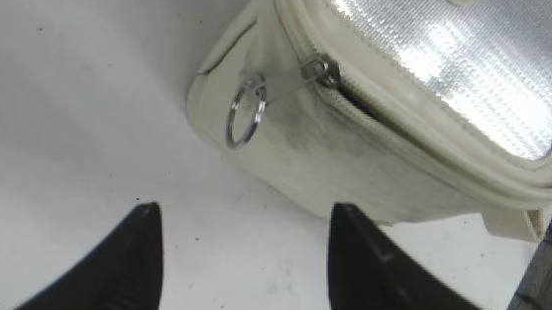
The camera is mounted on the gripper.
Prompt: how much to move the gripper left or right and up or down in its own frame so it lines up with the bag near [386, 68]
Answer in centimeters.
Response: Move 5.1 cm right and 2.3 cm up.

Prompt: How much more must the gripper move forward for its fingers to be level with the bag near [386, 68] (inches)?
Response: 2.7 in more.

